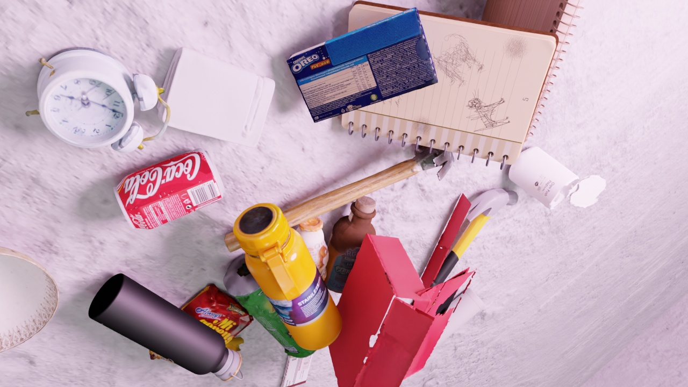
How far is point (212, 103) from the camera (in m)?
0.516
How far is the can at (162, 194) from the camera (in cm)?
54.5
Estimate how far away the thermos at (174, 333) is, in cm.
65.1
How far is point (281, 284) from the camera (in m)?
0.596
